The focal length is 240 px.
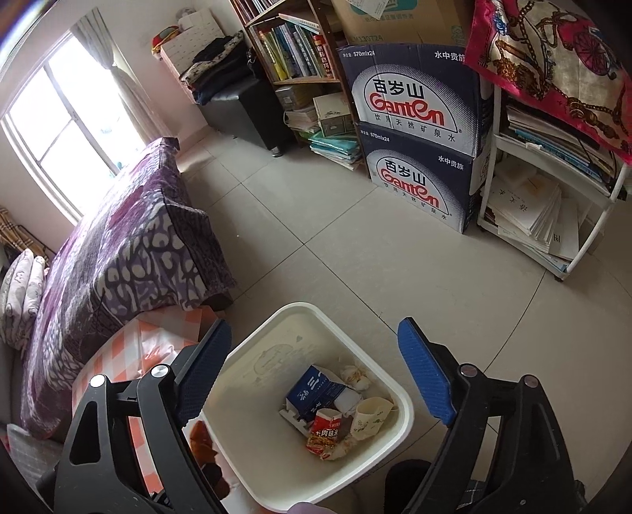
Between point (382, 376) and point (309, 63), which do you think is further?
point (309, 63)

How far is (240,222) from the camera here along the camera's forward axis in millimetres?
926

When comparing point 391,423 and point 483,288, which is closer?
point 391,423

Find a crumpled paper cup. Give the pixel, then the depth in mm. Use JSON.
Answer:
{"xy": [369, 421], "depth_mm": 362}

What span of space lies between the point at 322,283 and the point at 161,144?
1259 millimetres

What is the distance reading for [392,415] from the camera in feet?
1.24

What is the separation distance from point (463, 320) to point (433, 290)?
10.5cm

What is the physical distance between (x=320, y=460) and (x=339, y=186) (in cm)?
82.5

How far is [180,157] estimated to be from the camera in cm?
190.5

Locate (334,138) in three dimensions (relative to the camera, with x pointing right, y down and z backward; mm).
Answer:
(62, -411, -767)

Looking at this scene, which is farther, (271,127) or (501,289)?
(271,127)

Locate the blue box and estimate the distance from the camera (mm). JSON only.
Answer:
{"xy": [312, 392], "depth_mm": 419}

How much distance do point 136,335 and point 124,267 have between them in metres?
0.16

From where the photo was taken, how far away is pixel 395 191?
2.372 ft

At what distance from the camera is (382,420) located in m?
0.38

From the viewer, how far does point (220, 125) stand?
5.007ft

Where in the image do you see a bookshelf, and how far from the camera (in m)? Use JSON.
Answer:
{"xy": [292, 51], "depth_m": 0.644}

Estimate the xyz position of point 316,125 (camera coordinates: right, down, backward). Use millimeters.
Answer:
(3, -522, -857)

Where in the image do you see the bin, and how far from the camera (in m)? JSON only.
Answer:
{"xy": [403, 399], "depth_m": 0.206}

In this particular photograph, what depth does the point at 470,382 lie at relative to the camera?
0.201 ft

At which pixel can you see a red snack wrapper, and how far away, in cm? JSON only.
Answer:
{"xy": [326, 433], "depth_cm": 35.9}

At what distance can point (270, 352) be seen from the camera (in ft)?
1.12

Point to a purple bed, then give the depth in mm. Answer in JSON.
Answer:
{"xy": [119, 253], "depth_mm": 430}
